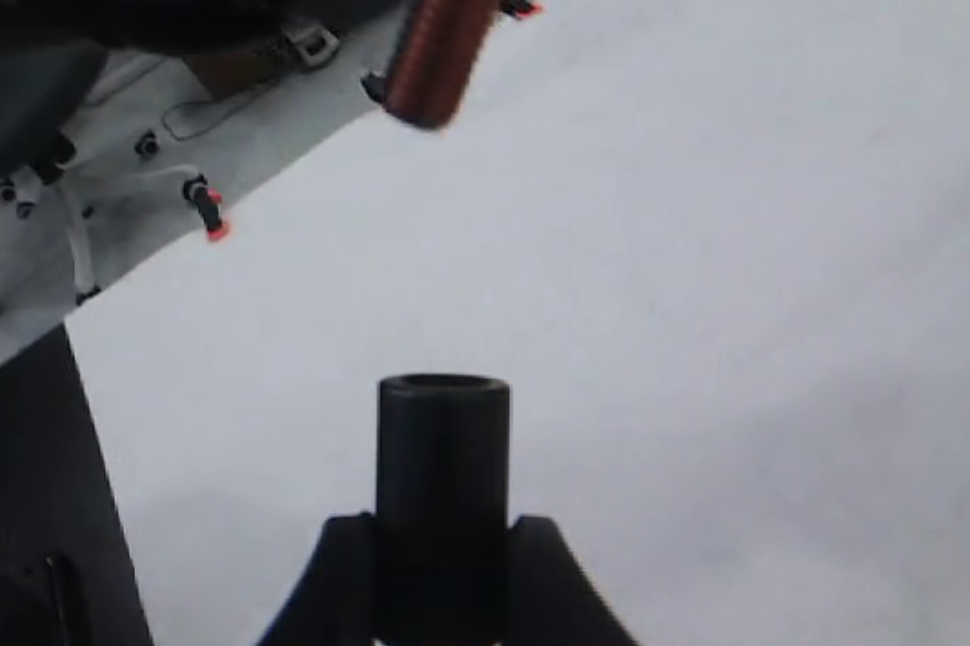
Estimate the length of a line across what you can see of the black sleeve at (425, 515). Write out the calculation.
Real span ≈ 1.6 cm
Endpoints: (376, 515), (507, 517)
Span in the image = sqrt((507 - 376)^2 + (517 - 515)^2) = 131 px
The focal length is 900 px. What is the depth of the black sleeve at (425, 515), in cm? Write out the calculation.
Depth = focal length * real span / span in the image = 900 * 1.6 / 131 = 11.0 cm
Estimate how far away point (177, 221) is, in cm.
233.7
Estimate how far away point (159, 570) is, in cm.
49.3
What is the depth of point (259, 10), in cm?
14.9
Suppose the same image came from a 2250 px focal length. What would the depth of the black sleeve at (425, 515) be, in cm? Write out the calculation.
Depth = focal length * real span / span in the image = 2250 * 1.6 / 131 = 27.5 cm
